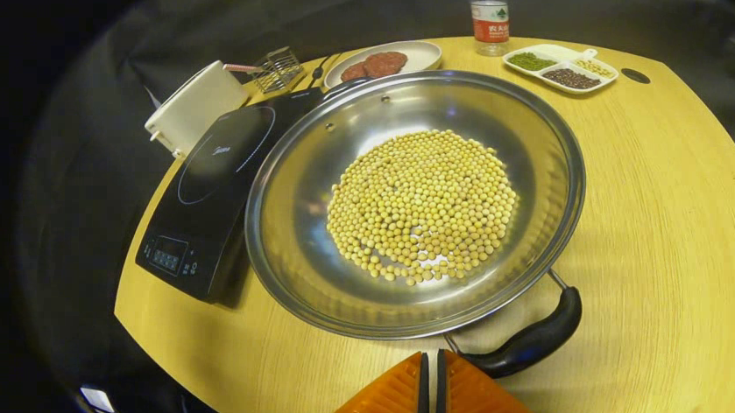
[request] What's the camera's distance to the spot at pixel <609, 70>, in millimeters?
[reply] 279 mm
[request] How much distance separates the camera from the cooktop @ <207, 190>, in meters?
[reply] 0.329 m
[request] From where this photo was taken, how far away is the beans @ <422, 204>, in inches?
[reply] 9.4 in
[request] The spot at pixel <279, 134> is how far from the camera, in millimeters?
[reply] 340 mm
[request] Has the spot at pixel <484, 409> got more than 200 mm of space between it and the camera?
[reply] no
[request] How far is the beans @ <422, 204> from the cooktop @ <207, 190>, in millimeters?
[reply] 278 mm
